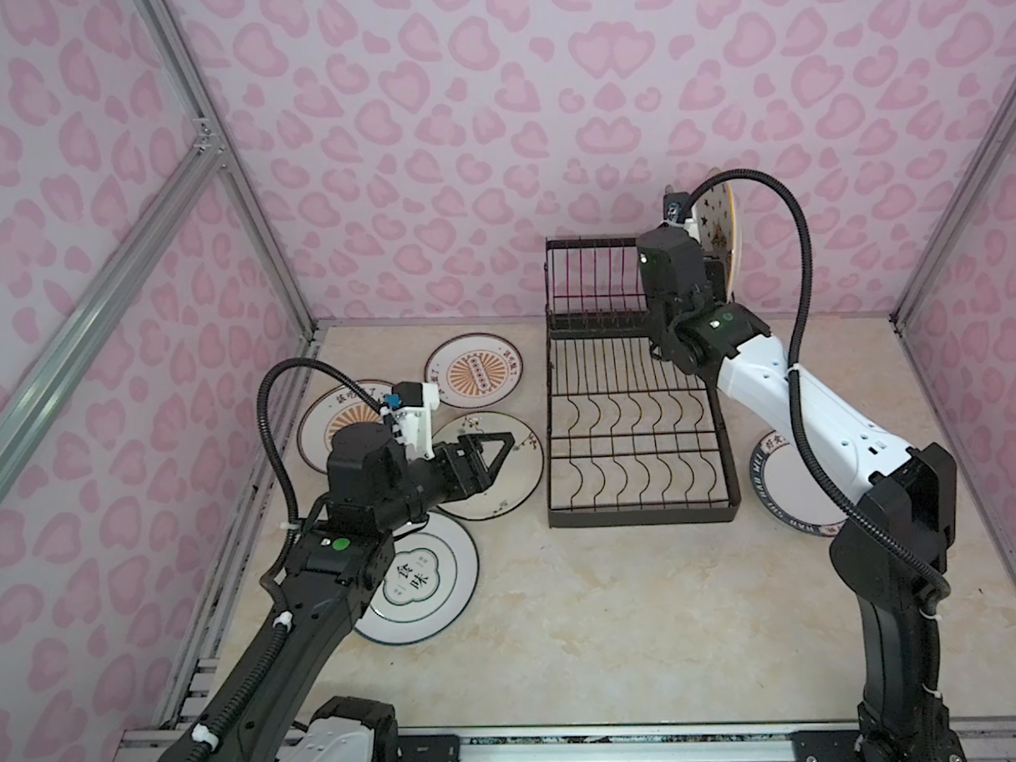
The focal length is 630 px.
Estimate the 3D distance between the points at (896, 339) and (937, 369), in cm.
9.1
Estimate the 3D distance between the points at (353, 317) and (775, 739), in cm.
102.8
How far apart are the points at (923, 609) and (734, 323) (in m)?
0.316
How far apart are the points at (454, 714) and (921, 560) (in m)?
0.588
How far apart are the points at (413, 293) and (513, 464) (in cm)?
42.3
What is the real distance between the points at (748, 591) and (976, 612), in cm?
30.9
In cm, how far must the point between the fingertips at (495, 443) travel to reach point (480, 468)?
9.1
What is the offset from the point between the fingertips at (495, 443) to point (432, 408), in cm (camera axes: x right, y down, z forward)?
-6.6, -4.8, -6.4
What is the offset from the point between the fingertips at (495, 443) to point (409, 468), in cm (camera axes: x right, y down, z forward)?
-8.3, 1.7, -9.7
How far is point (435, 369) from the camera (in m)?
1.146
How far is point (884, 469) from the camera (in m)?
0.520
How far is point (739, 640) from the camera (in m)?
0.849
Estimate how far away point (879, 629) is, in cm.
59.6
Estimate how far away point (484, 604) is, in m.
0.884
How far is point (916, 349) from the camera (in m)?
1.239
